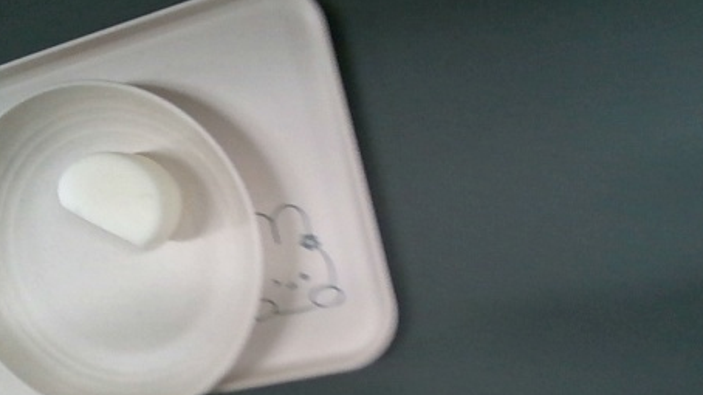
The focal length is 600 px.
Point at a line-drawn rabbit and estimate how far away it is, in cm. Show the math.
Position in the image: (299, 278)
Edges: (281, 205), (302, 311)
Apparent size = sqrt((302 - 281)^2 + (311 - 205)^2) = 108 px
Physical size ≈ 6.2 cm
Depth = focal length * physical size / apparent size = 600 * 6.2 / 108 = 34.4 cm
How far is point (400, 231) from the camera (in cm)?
32.8
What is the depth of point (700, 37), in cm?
28.8
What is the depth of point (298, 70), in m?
0.323
